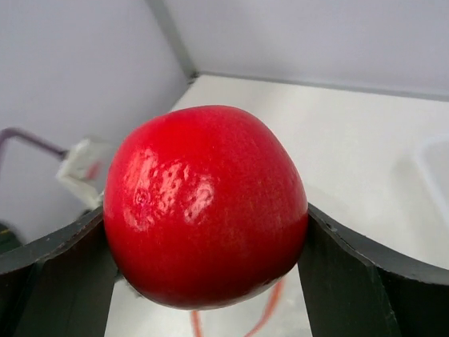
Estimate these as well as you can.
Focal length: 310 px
A grasp on the red ball requires a jaw opening of about 7 cm.
